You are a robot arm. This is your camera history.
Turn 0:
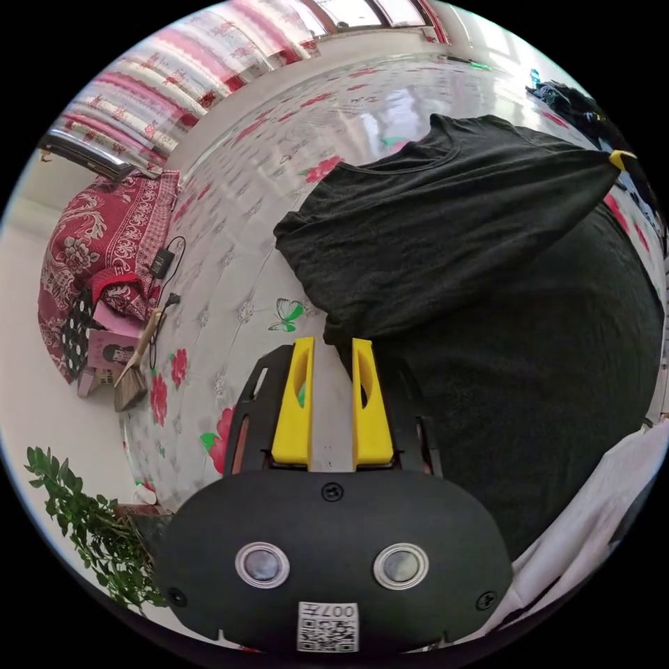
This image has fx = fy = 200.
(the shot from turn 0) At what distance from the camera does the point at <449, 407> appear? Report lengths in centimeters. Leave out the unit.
15.0

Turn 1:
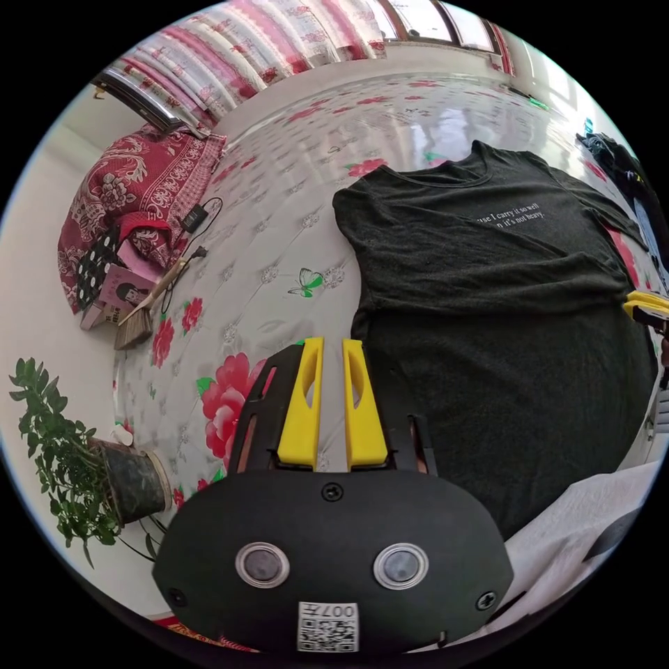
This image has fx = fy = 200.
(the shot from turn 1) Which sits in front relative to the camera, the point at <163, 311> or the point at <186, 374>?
point at <186, 374>

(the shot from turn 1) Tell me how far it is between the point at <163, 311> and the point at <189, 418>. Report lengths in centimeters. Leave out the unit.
34.6

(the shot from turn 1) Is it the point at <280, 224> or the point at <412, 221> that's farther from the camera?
point at <280, 224>

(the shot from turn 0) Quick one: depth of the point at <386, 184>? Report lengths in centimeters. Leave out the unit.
21.4

